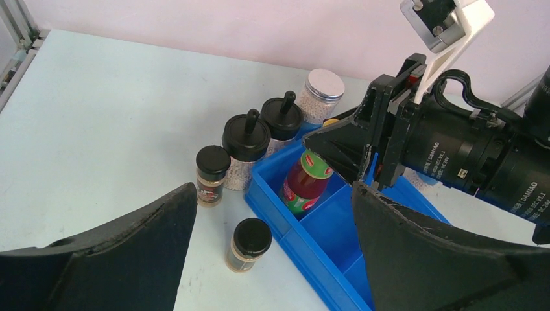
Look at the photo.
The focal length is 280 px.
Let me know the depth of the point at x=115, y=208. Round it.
About 37 centimeters.
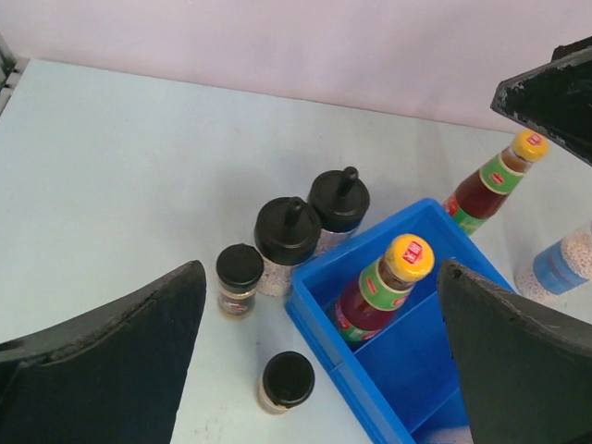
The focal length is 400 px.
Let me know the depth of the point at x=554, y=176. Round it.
About 63 centimeters.
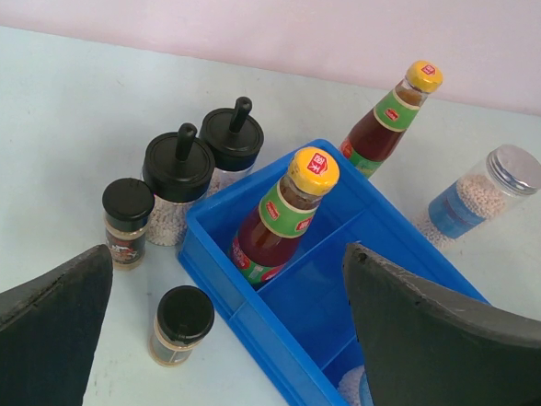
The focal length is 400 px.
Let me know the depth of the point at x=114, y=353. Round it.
About 34 centimeters.
